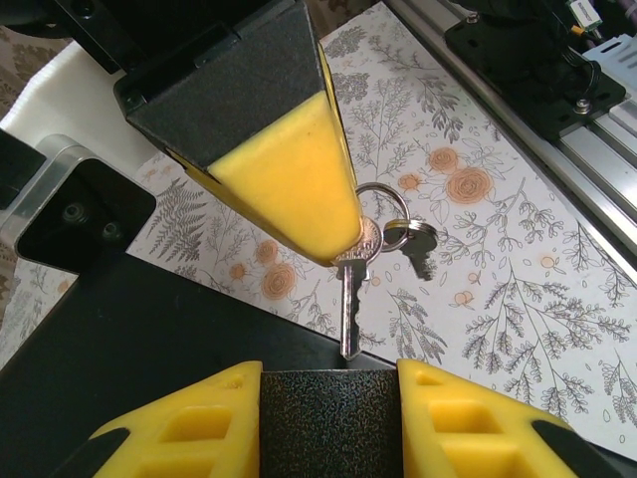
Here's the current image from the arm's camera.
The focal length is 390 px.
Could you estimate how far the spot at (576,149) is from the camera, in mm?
Maybe 325 mm.

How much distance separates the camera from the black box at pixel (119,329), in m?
Roughly 0.13 m from the viewpoint.

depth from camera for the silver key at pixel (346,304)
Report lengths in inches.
The depth is 4 in.

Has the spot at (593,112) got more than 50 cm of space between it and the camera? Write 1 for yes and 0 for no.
0

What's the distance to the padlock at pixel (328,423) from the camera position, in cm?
Close to 8 cm.

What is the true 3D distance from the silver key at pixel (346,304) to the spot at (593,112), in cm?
I'd say 34 cm.

